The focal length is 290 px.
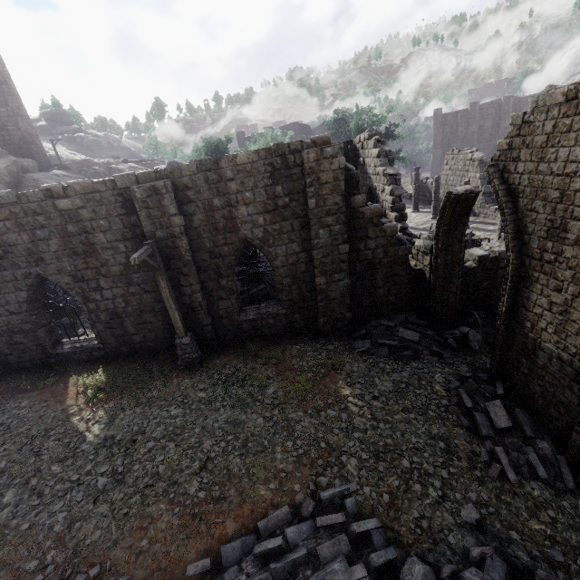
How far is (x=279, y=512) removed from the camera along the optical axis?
6125 millimetres

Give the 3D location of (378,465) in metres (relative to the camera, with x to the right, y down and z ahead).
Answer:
(2.13, 4.22, 6.98)

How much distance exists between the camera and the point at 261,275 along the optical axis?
16688 millimetres

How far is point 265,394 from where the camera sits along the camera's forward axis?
9266 millimetres

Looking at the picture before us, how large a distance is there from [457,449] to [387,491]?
215 centimetres

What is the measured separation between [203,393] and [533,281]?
9663mm

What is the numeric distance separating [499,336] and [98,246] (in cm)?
1293

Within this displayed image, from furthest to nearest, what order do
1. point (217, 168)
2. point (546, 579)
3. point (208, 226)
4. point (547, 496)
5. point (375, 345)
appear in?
point (375, 345), point (208, 226), point (217, 168), point (547, 496), point (546, 579)

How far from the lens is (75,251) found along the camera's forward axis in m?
10.2

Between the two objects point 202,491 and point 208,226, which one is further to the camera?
point 208,226

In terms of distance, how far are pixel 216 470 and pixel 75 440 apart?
4.40 metres

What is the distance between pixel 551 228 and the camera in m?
6.07

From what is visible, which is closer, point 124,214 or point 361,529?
point 361,529

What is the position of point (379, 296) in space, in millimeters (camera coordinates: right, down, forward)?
(3646, 278, 11844)

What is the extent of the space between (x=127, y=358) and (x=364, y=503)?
33.1 feet

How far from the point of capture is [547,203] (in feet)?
19.9

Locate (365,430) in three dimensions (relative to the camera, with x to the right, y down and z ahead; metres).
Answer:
(2.04, 3.79, 7.80)

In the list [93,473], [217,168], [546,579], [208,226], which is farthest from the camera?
[208,226]

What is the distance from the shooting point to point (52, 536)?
6.04 metres

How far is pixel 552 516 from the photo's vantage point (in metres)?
5.85

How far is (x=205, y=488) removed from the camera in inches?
267

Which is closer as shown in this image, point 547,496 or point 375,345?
point 547,496

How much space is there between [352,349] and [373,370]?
53.9 inches
